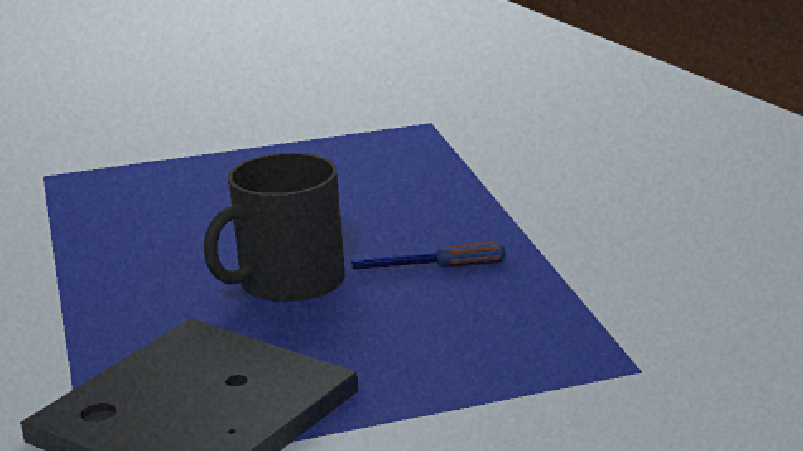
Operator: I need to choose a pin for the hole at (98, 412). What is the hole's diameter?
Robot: about 0.9 inches
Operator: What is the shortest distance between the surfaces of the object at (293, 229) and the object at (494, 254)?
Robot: about 0.2 inches
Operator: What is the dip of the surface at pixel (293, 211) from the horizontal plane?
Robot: about 90 degrees
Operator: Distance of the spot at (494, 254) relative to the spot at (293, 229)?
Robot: about 6.3 inches
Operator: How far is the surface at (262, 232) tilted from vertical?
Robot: about 0 degrees
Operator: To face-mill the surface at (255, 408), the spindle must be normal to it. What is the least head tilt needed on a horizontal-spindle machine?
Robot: about 90 degrees
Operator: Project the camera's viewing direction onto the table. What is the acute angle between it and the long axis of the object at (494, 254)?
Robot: about 86 degrees
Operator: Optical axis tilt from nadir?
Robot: about 65 degrees
